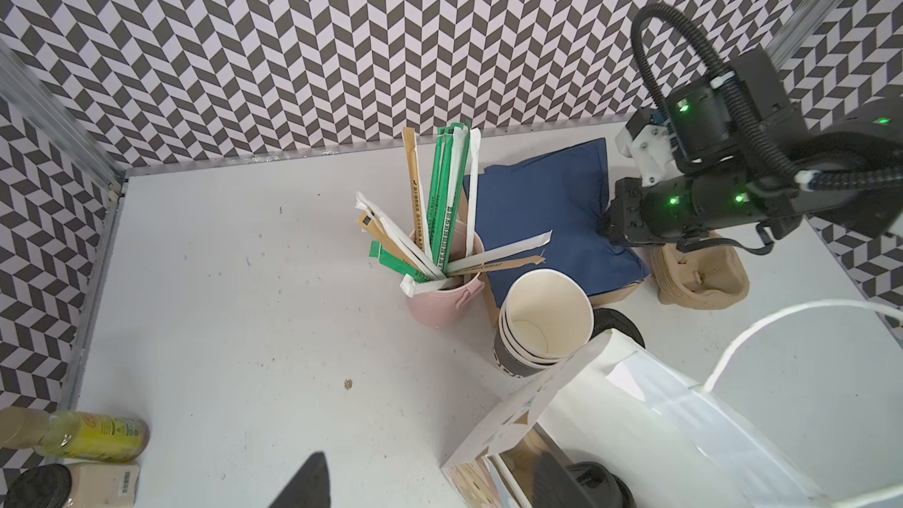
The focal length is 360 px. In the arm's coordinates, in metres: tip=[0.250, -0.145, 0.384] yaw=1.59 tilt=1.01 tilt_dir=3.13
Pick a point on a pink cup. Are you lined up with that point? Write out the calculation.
Pink cup: pixel (436, 309)
Going straight down, the gripper lands at: (394, 485)
Gap right in the image ≈ 0.047 m
Gap up in the image ≈ 0.177 m
Image right, in the arm's axes = (cos(yaw), sin(yaw)) = (cos(1.59), sin(1.59)) = (-0.019, 1.000)
Image up, in the arm's axes = (-sin(yaw), cos(yaw)) = (-1.000, -0.019)
Move = gap right · image right + gap up · image up = 0.047 · (-0.019, 1.000) + 0.177 · (-1.000, -0.019) = (-0.178, 0.044) m
New position = tip + move = (0.250, -0.145) + (-0.178, 0.044) = (0.072, -0.101) m
Distance to move = √((-0.178)² + 0.044²) = 0.183 m
Lined up (within 0.02 m)? 0.183 ≥ 0.02, so no
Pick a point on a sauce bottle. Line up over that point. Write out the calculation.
Sauce bottle: pixel (79, 435)
Going straight down, the gripper lands at: (394, 485)
Gap right in the image ≈ -0.301 m
Gap up in the image ≈ 0.037 m
Image right, in the arm's axes = (cos(yaw), sin(yaw)) = (cos(1.59), sin(1.59)) = (-0.019, 1.000)
Image up, in the arm's axes = (-sin(yaw), cos(yaw)) = (-1.000, -0.019)
Move = gap right · image right + gap up · image up = -0.301 · (-0.019, 1.000) + 0.037 · (-1.000, -0.019) = (-0.031, -0.302) m
New position = tip + move = (0.250, -0.145) + (-0.031, -0.302) = (0.219, -0.447) m
Distance to move = √((-0.031)² + (-0.302)²) = 0.304 m
Lined up already (within 0.02 m)? 0.304 ≥ 0.02, so no
